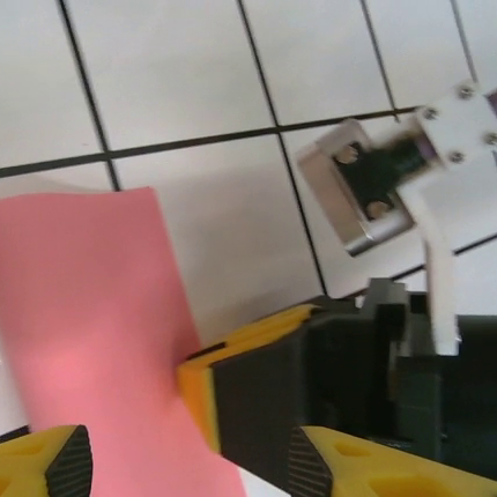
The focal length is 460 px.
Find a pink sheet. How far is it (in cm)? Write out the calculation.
Position in the image: (84, 288)
Opposite edges: (25, 408), (176, 362)
Size in pixels = sqrt((176 - 25)**2 + (408 - 362)**2) = 158 px
Actual size ~ 6.6 cm
Depth = focal length * actual size / size in pixels = 460 * 6.6 / 158 = 19.2 cm
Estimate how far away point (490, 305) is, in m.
0.316
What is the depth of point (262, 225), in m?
0.236
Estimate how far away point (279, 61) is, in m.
0.253
